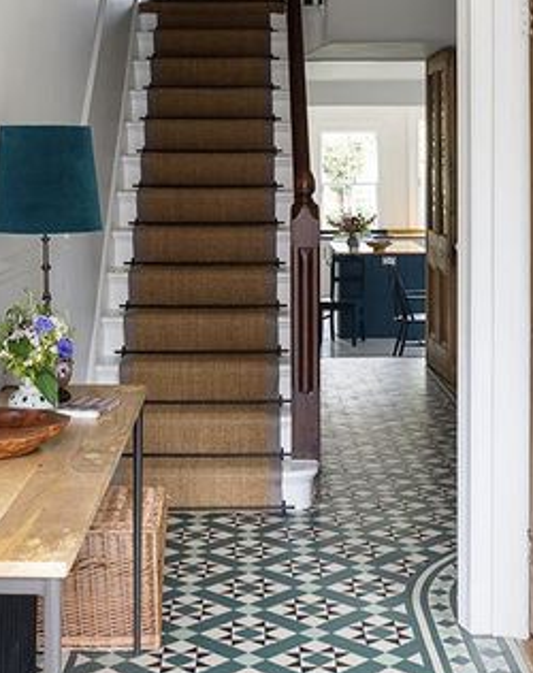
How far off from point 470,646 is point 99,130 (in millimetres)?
3071

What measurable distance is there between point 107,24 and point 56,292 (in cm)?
201

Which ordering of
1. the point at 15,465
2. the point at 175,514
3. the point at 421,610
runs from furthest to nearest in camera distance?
the point at 175,514, the point at 421,610, the point at 15,465

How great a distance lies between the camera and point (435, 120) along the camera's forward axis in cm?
826

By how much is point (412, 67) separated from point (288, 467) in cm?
641

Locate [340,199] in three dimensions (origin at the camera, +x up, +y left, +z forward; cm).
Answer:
(158, -85, 1332)

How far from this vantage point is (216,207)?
6.26 m

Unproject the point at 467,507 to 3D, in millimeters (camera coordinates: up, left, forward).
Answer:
(-540, -635, 3699)

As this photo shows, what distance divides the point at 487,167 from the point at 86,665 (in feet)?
6.32

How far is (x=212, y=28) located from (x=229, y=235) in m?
1.99

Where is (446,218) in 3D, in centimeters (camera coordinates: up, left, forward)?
(82, -125, 803)

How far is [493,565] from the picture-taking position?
3671 millimetres

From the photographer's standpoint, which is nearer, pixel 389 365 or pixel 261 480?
pixel 261 480

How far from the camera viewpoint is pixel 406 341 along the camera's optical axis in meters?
10.6

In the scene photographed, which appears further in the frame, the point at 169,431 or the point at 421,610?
the point at 169,431

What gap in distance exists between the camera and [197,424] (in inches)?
204

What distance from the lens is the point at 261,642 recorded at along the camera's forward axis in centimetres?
368

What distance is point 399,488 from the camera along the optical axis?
215 inches

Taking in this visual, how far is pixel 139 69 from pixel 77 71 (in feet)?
7.25

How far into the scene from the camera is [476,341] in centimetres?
360

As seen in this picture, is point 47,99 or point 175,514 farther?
point 175,514

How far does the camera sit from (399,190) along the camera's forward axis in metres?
13.3

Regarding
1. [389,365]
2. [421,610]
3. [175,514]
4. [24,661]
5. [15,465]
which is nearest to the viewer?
[15,465]
